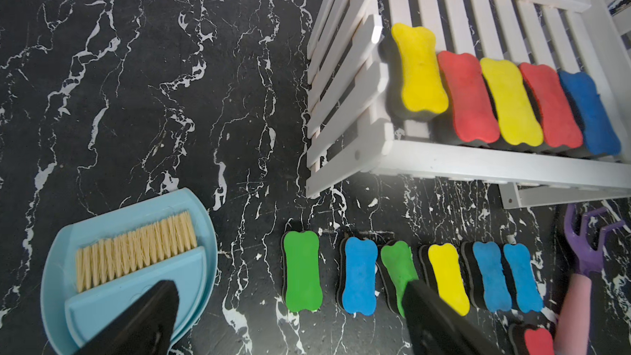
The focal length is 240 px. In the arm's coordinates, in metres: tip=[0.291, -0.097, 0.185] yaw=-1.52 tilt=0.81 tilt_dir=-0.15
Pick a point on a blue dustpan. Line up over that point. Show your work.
Blue dustpan: at (79, 234)
Going straight down, the gripper lands at: (259, 261)
Gap right in the image ≈ -0.175 m
Gap up in the image ≈ 0.025 m
Image right, in the arm's axes = (cos(yaw), sin(yaw)) = (cos(-1.52), sin(-1.52)) = (0.051, -0.999)
Image up, in the arm's axes = (-sin(yaw), cos(yaw)) = (0.999, 0.051)
Move = gap right × image right + gap up × image up = -0.175 × (0.051, -0.999) + 0.025 × (0.999, 0.051) = (0.016, 0.176) m
Goal = tip + move = (0.291, -0.097) + (0.016, 0.176) = (0.307, 0.079) m
Distance to move = √(0.016² + 0.176²) = 0.177 m
Lined up before the move (within 0.02 m)? 0.177 ≥ 0.02, so no
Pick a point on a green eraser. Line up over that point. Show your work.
Green eraser: at (303, 292)
Going straight down, the gripper lands at: (259, 261)
Gap right in the image ≈ 0.043 m
Gap up in the image ≈ -0.028 m
Image right, in the arm's axes = (cos(yaw), sin(yaw)) = (cos(-1.52), sin(-1.52)) = (0.051, -0.999)
Image up, in the arm's axes = (-sin(yaw), cos(yaw)) = (0.999, 0.051)
Move = gap right × image right + gap up × image up = 0.043 × (0.051, -0.999) + (-0.028) × (0.999, 0.051) = (-0.026, -0.044) m
Goal = tip + move = (0.291, -0.097) + (-0.026, -0.044) = (0.265, -0.141) m
Distance to move = √((-0.026)² + (-0.044)²) = 0.051 m
Lined up before the move (within 0.02 m)? 0.051 ≥ 0.02, so no
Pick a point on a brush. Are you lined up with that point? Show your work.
Brush: at (107, 259)
Going straight down, the gripper lands at: (259, 261)
Gap right in the image ≈ -0.144 m
Gap up in the image ≈ 0.004 m
Image right, in the arm's axes = (cos(yaw), sin(yaw)) = (cos(-1.52), sin(-1.52)) = (0.051, -0.999)
Image up, in the arm's axes = (-sin(yaw), cos(yaw)) = (0.999, 0.051)
Move = gap right × image right + gap up × image up = -0.144 × (0.051, -0.999) + 0.004 × (0.999, 0.051) = (-0.003, 0.144) m
Goal = tip + move = (0.291, -0.097) + (-0.003, 0.144) = (0.288, 0.047) m
Distance to move = √((-0.003)² + 0.144²) = 0.144 m
Lined up (within 0.02 m)? 0.144 ≥ 0.02, so no
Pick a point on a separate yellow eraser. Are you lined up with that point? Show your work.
Separate yellow eraser: at (519, 126)
Going straight down, the gripper lands at: (259, 261)
Gap right in the image ≈ 0.173 m
Gap up in the image ≈ 0.091 m
Image right, in the arm's axes = (cos(yaw), sin(yaw)) = (cos(-1.52), sin(-1.52)) = (0.051, -0.999)
Image up, in the arm's axes = (-sin(yaw), cos(yaw)) = (0.999, 0.051)
Move = gap right × image right + gap up × image up = 0.173 × (0.051, -0.999) + 0.091 × (0.999, 0.051) = (0.100, -0.168) m
Goal = tip + move = (0.291, -0.097) + (0.100, -0.168) = (0.391, -0.265) m
Distance to move = √(0.100² + (-0.168)²) = 0.196 m
Lined up (within 0.02 m)? 0.196 ≥ 0.02, so no
